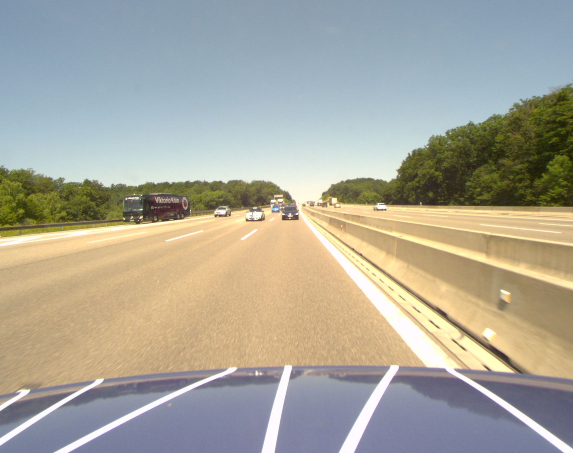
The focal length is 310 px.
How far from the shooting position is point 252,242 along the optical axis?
560 inches

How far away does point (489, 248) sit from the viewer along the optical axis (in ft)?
21.0

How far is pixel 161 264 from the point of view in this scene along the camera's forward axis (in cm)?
946

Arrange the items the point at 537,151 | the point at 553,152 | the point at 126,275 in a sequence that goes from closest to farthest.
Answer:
the point at 126,275 < the point at 537,151 < the point at 553,152

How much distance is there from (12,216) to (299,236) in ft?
215

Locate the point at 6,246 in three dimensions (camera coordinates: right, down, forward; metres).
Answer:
(-13.59, 0.91, 15.45)

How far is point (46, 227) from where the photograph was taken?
27.7 meters

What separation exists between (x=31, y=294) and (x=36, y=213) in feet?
247

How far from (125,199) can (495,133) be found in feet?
278

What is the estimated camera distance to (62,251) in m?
13.1

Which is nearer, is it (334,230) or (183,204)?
(334,230)

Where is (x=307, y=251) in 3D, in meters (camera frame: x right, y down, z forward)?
(0.72, 0.83, 11.00)

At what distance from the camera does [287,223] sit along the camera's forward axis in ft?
87.7

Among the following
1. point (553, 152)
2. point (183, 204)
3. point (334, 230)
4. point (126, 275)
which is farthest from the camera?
point (553, 152)

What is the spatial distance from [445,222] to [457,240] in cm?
1732

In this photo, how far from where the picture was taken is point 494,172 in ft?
224

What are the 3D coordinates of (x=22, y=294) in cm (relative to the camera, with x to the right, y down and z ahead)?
(-537, 136, 652)

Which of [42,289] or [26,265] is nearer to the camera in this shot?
[42,289]

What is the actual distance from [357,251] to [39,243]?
15914 mm

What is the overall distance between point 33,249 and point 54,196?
71748mm

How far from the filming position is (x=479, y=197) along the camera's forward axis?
67.6 metres

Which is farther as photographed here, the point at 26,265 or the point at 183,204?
the point at 183,204

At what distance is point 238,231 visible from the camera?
20.5m
